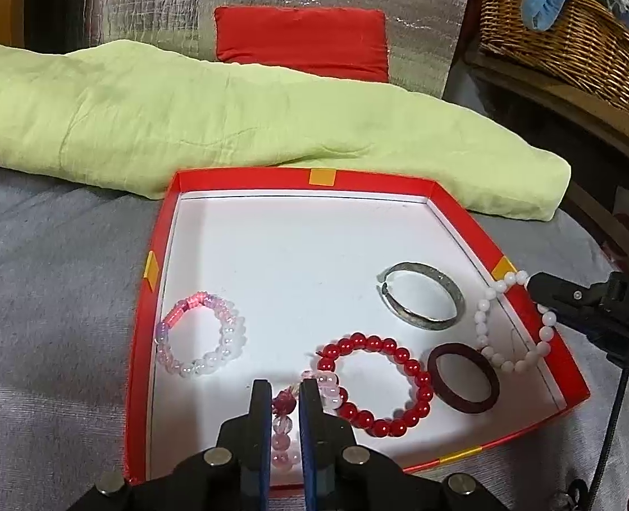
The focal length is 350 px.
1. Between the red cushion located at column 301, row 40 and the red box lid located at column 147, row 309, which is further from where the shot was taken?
That's the red cushion.
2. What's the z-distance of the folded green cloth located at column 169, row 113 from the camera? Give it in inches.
I'd estimate 11.0 inches.
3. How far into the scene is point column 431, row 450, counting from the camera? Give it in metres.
Roughly 0.147 metres from the viewpoint.
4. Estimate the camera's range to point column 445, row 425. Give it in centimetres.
Depth: 15.8 centimetres.
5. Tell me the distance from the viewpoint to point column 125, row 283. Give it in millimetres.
Somewhere near 209 millimetres.
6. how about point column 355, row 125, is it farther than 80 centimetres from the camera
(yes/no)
no
